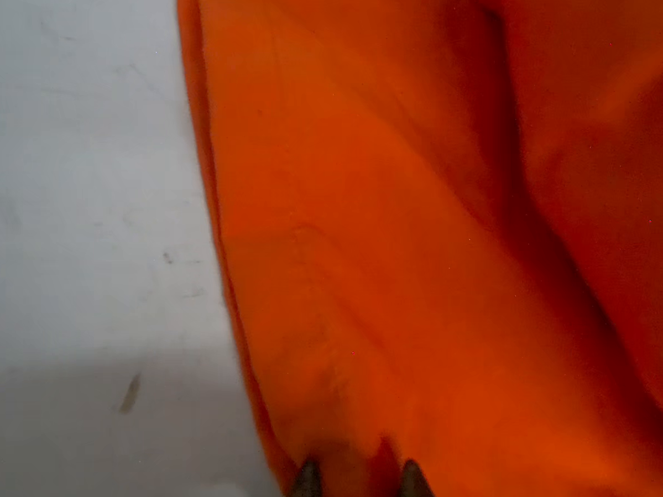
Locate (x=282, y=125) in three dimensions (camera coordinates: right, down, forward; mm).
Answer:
(-14, -33, 112)

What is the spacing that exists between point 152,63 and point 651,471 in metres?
0.193

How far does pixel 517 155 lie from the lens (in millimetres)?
137

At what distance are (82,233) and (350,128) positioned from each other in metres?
0.077

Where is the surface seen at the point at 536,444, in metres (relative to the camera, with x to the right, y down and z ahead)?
(0.062, 0.055, 0.106)

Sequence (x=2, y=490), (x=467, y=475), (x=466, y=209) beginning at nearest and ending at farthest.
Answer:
1. (x=2, y=490)
2. (x=467, y=475)
3. (x=466, y=209)

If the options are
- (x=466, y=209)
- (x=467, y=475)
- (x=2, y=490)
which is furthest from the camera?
(x=466, y=209)

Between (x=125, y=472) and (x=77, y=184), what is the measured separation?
6.6 centimetres

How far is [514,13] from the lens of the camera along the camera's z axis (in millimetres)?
126

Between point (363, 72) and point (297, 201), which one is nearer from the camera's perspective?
point (297, 201)

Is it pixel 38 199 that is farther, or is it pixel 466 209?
pixel 466 209

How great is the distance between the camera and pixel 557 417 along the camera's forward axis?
110 millimetres

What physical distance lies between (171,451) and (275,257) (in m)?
0.050

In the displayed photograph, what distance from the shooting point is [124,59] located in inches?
4.43

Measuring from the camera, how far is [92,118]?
0.344 feet

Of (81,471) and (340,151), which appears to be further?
(340,151)

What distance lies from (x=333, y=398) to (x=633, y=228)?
3.67 inches

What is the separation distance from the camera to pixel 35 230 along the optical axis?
0.093 metres

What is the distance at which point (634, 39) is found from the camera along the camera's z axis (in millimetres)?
95

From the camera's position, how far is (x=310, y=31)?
0.125 meters

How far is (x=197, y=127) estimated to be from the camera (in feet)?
0.365

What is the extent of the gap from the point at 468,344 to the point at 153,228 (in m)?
0.094

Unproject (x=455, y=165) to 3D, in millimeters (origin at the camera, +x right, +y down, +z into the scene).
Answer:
(44, -27, 129)
